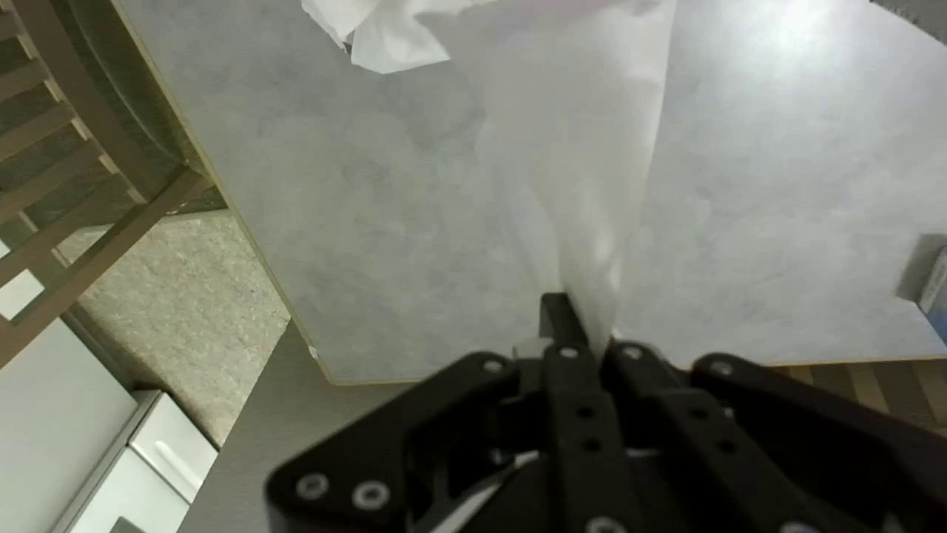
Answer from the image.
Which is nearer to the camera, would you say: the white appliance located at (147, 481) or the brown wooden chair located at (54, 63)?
The brown wooden chair.
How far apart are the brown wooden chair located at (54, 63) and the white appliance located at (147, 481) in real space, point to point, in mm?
1978 millimeters.
